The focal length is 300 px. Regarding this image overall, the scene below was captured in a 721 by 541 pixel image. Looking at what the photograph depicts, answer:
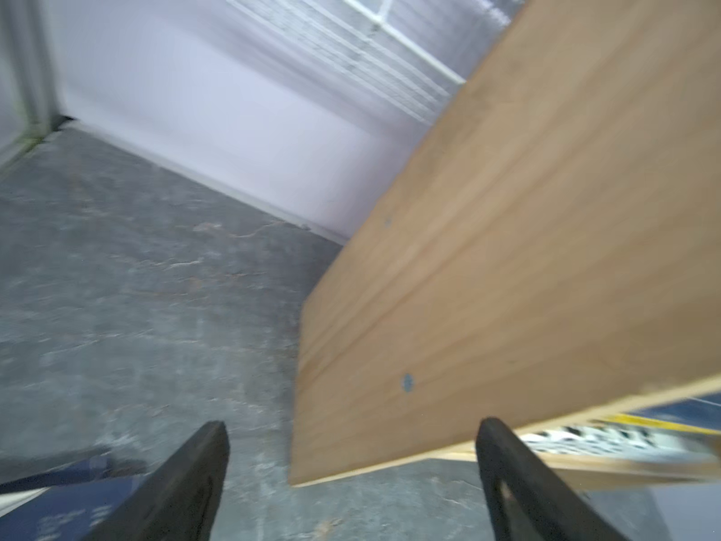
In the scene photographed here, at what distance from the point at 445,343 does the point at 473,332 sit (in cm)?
2.0

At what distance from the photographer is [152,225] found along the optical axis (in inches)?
14.59

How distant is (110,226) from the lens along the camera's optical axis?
344 mm

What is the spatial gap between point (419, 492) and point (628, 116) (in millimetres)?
398

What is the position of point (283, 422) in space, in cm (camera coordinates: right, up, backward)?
(-8.6, -15.7, -33.4)

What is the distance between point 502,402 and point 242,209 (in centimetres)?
42.8

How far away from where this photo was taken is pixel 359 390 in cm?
23.5

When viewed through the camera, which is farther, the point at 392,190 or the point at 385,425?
the point at 392,190

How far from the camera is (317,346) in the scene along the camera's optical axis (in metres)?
0.336

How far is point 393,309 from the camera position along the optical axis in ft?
0.734

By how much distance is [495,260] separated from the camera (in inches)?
6.05

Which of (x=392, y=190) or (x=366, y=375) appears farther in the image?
(x=392, y=190)

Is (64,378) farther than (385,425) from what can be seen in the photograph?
Yes

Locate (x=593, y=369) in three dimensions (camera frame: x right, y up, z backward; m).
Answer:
(0.077, -0.031, -0.106)

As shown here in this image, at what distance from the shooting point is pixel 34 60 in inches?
12.99

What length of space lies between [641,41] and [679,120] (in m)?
0.038

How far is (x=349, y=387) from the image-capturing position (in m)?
0.250

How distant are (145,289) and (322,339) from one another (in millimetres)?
206

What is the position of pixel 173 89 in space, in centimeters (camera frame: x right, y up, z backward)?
(-24.2, 21.9, -37.8)

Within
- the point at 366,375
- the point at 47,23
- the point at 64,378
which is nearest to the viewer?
the point at 366,375

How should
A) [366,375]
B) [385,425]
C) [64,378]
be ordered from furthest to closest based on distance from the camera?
[64,378] > [366,375] > [385,425]

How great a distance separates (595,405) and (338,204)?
0.453 meters

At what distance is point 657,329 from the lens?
0.095 meters
